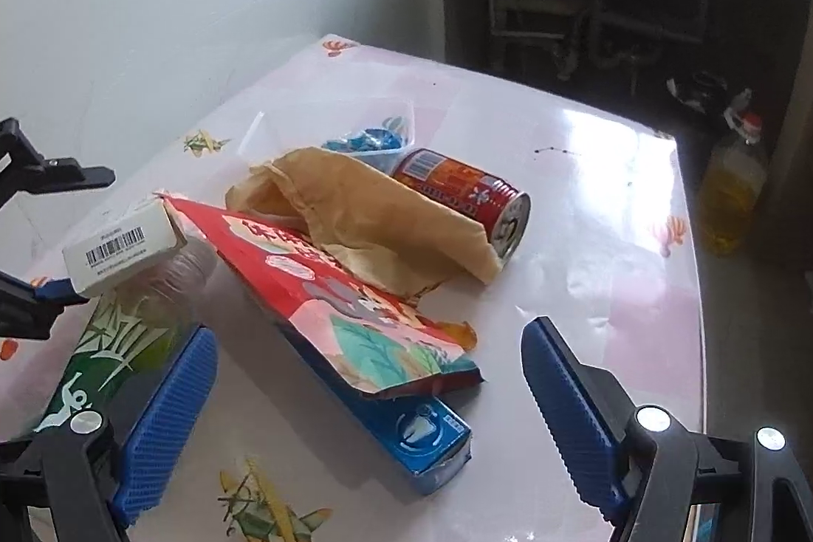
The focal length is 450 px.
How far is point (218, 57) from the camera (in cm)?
62.1
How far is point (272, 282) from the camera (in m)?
0.20
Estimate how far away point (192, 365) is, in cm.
9.9
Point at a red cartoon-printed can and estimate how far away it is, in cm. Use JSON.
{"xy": [478, 194], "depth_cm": 29.7}
